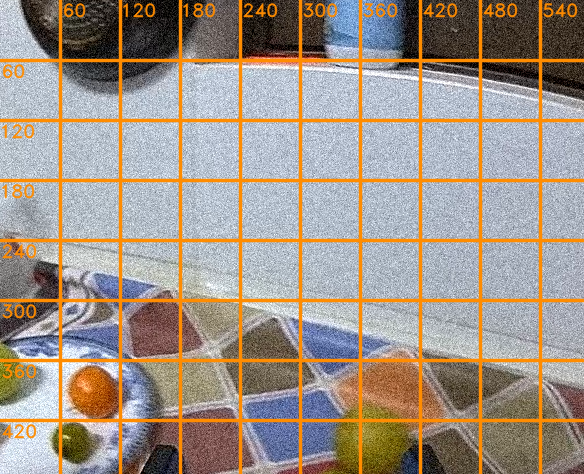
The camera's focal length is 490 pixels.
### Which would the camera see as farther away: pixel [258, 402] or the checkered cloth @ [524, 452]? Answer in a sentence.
Of pixel [258, 402] and the checkered cloth @ [524, 452], the one sitting further away is pixel [258, 402].

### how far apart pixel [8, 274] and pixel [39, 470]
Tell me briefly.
From pixel [8, 274] to pixel [39, 470] it is 26.7 centimetres.

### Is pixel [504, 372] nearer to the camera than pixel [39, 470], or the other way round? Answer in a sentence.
Of pixel [39, 470] and pixel [504, 372], the one in front from the camera's view is pixel [39, 470].

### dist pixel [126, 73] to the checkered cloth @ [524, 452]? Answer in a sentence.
The direct distance between pixel [126, 73] and the checkered cloth @ [524, 452] works out to 45.3 centimetres.

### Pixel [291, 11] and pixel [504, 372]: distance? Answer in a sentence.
The real-world distance between pixel [291, 11] and pixel [504, 372] is approximately 35.5 centimetres.

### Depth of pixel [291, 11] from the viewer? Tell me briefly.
Measured from the camera, pixel [291, 11] is 41.9 centimetres away.

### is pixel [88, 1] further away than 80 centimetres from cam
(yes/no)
no

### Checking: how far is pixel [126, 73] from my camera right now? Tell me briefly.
The scene depth at pixel [126, 73] is 41.0 centimetres.

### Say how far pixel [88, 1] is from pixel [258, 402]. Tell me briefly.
distance from pixel [88, 1] to pixel [258, 402] is roughly 36.3 centimetres

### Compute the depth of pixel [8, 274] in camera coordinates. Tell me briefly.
The depth of pixel [8, 274] is 47.1 centimetres.

